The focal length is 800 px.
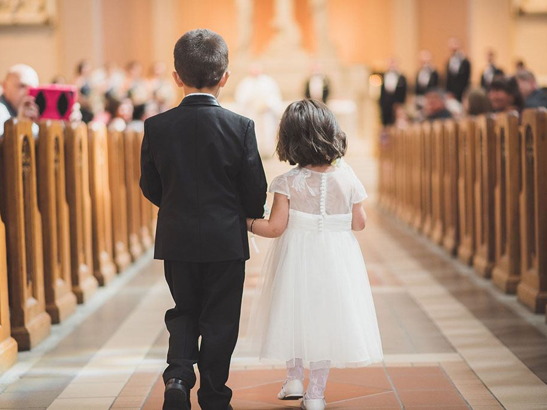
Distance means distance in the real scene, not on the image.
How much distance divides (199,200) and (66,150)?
2893 millimetres

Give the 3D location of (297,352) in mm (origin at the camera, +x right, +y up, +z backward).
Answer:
(89, -545, -2934)

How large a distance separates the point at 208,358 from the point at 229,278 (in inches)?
11.6

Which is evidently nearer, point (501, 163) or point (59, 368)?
point (59, 368)

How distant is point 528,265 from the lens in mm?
4965

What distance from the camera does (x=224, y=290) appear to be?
284cm

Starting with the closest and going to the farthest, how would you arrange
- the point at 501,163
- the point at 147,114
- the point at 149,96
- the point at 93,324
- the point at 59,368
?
the point at 59,368 < the point at 93,324 < the point at 501,163 < the point at 147,114 < the point at 149,96

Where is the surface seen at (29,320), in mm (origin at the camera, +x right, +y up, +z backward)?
(-1298, -614, -4234)

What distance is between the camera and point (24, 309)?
13.6 feet

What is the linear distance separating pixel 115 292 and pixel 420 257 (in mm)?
2806

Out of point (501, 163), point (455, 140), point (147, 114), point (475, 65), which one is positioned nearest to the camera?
point (501, 163)

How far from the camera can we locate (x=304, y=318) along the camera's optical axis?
294cm

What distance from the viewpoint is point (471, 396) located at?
323cm

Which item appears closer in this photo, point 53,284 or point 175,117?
point 175,117

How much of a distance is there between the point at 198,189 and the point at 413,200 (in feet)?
23.5

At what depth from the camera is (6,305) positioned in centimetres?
382

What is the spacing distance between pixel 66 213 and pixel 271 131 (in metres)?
10.2

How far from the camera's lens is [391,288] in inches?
223

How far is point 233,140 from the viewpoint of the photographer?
2.79m

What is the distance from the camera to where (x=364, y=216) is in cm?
311

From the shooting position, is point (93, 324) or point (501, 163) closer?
point (93, 324)

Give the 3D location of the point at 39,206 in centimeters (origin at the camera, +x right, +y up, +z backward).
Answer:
(-139, -1, -473)

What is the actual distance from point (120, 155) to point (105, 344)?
338 centimetres
